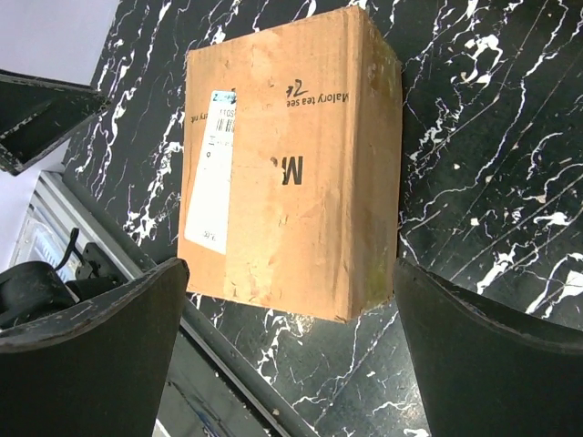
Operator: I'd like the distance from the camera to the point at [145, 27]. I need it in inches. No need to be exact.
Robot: Approximately 20 inches.
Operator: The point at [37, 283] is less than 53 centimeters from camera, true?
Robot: yes
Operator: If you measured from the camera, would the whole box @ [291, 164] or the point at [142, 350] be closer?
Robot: That would be the point at [142, 350].
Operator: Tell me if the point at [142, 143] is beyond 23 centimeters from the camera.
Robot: yes
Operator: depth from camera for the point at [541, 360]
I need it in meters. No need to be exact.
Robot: Around 0.06 meters.
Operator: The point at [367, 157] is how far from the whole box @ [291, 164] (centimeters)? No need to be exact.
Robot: Approximately 5 centimeters.
